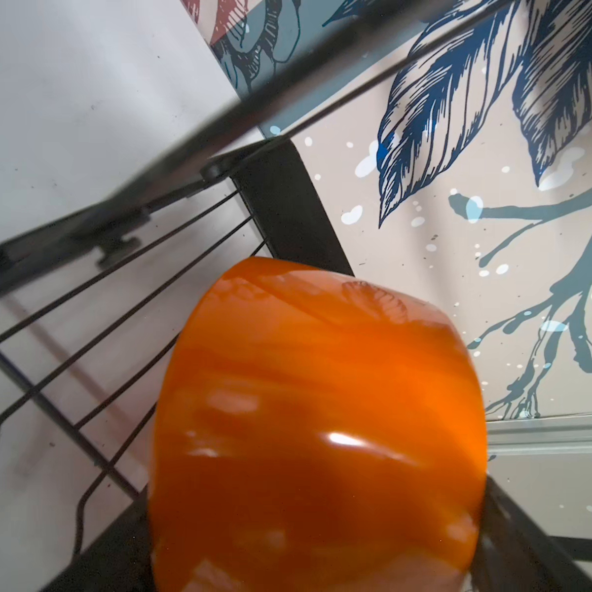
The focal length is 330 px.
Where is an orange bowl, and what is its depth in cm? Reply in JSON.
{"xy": [321, 455], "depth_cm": 6.6}
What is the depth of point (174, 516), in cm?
6.7
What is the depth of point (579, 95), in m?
0.28
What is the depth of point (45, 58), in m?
0.16
